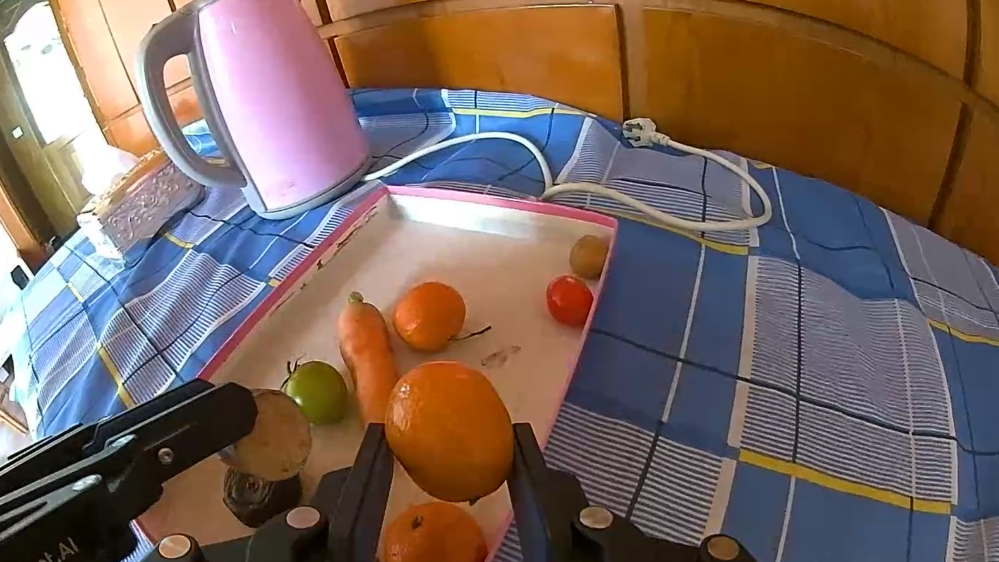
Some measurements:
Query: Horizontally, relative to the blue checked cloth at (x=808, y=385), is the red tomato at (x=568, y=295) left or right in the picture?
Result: Left
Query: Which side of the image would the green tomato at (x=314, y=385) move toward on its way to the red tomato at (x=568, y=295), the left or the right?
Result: Right
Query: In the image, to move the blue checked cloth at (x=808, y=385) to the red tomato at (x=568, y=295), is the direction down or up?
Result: Up
